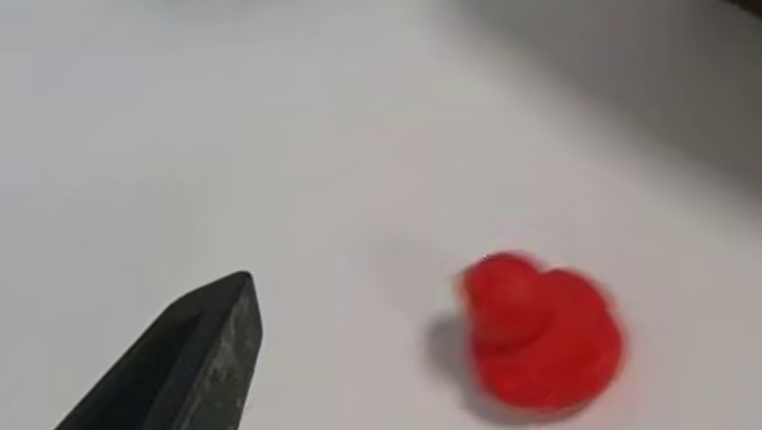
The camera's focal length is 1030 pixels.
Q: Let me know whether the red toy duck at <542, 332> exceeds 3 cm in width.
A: yes
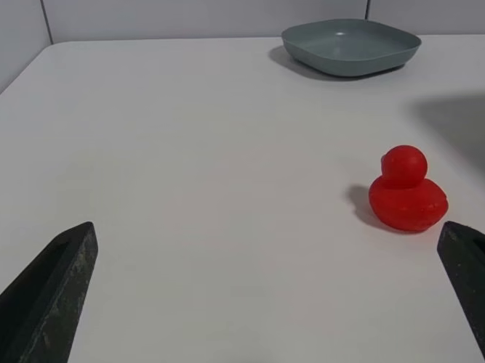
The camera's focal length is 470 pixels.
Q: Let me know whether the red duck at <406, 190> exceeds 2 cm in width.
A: yes
